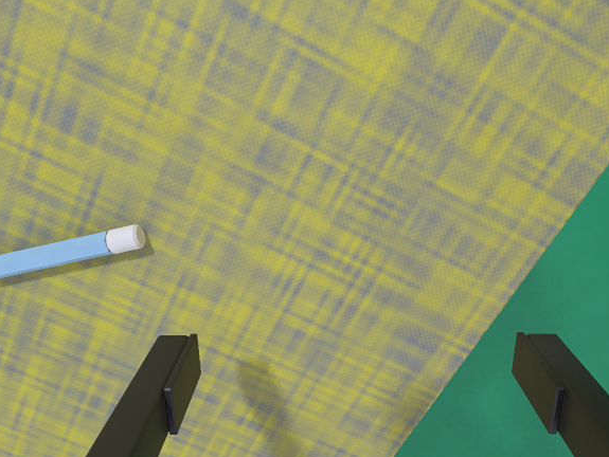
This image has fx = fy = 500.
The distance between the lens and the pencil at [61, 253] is 19cm.
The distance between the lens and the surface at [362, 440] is 23cm.
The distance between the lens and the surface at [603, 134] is 18cm.
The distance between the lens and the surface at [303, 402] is 23cm.
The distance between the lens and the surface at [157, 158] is 19cm.
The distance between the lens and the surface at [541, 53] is 17cm.
